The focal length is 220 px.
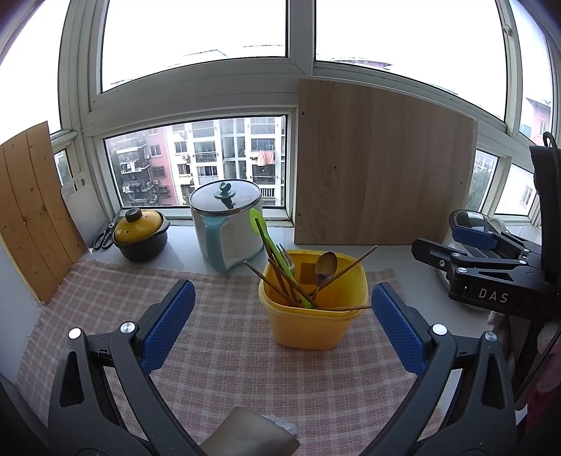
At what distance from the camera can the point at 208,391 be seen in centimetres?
24.8

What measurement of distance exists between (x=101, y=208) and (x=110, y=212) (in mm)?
49

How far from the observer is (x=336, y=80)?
40.1 centimetres

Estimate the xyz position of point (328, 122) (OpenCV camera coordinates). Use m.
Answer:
(0.106, -0.222, 0.441)

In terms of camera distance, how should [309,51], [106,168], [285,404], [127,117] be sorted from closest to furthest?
1. [285,404]
2. [309,51]
3. [127,117]
4. [106,168]

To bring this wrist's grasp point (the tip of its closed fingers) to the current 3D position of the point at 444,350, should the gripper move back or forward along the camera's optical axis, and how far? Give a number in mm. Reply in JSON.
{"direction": "back", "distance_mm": 83}

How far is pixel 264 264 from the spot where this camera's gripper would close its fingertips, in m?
0.39

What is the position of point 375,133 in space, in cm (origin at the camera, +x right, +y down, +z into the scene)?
(22.1, -20.8, 44.3)

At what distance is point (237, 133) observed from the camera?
0.56m

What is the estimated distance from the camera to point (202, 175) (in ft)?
2.06

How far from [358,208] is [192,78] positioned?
532mm

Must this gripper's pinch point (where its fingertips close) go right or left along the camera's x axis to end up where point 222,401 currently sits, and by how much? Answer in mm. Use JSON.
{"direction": "left", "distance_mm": 90}

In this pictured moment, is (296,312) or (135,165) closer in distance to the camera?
(296,312)

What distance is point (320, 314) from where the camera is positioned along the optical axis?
0.781ft

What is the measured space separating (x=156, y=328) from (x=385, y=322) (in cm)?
10.1

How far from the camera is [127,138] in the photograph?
54.0 cm

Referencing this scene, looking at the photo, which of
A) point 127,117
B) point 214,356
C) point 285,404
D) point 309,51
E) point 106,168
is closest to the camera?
point 285,404

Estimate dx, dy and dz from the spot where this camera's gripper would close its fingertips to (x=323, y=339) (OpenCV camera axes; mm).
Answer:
(63, 144, 158)

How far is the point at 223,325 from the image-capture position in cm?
36.0

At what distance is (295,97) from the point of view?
1.451 feet

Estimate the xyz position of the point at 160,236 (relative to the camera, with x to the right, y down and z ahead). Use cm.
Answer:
(-31.1, 3.7, 49.3)

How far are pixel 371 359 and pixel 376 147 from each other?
0.45 meters

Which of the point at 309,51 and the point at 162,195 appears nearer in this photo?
the point at 309,51

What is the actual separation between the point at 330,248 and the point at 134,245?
500 millimetres

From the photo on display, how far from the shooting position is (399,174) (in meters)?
0.48

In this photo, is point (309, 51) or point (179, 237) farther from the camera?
point (179, 237)

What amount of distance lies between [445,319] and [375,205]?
33.6cm
